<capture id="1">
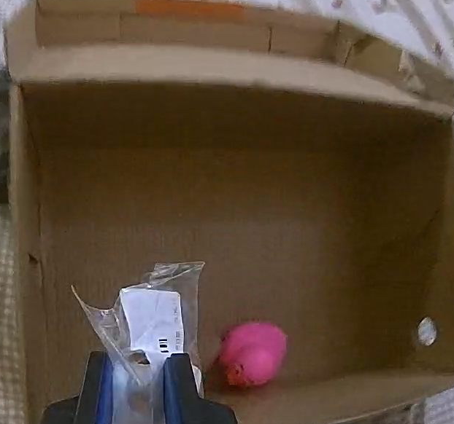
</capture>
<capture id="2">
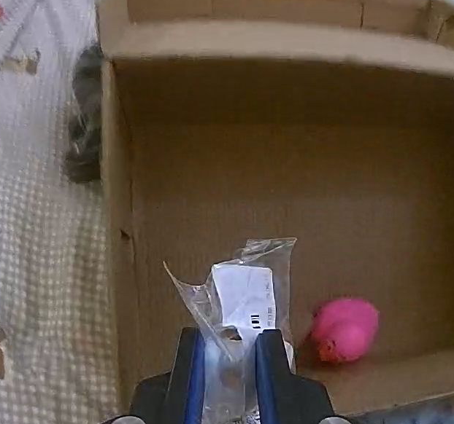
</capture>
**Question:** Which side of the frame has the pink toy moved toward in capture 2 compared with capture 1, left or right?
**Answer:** right

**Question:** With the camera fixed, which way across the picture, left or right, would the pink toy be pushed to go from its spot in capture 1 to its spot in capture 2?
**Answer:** right

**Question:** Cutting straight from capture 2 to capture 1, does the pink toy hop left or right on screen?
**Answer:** left

